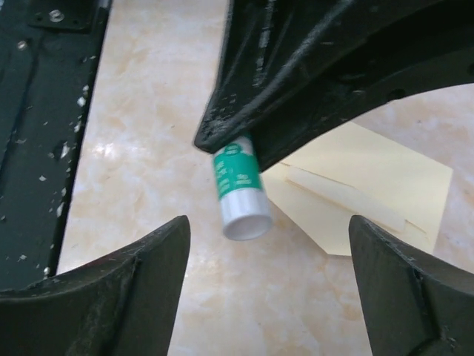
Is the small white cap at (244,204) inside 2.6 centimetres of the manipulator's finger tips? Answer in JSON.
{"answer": false}
